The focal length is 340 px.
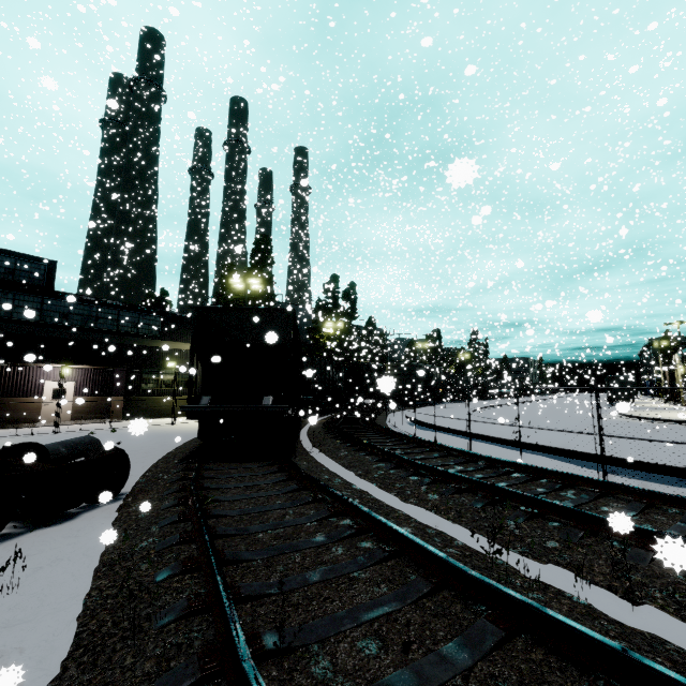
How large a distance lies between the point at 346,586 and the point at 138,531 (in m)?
3.27

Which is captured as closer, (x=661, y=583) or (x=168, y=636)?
(x=168, y=636)

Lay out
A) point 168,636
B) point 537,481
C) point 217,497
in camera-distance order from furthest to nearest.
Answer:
point 537,481 → point 217,497 → point 168,636

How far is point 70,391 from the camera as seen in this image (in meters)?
21.9

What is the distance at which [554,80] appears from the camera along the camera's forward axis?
8.71 m

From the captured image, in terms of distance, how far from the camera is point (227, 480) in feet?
24.1

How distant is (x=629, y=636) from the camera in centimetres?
281

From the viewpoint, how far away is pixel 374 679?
232cm

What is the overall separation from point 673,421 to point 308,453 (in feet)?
82.2

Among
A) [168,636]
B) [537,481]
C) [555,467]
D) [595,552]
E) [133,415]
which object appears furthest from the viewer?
[133,415]

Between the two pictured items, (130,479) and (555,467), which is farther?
(555,467)

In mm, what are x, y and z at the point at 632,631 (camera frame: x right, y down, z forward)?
(2439, 2430, 2885)

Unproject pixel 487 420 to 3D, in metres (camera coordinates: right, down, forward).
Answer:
(8.90, 4.80, 21.17)

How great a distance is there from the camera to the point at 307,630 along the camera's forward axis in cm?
276

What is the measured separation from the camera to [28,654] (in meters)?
2.67

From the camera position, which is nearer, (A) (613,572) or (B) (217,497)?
(A) (613,572)

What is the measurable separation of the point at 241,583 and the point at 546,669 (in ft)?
8.44

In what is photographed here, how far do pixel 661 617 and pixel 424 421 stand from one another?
17.6 m

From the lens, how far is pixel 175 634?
107 inches

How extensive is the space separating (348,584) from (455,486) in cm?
373

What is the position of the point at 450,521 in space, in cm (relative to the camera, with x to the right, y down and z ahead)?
(168, 279, 536)

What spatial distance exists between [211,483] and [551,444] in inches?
439

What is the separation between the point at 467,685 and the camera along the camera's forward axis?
227 centimetres
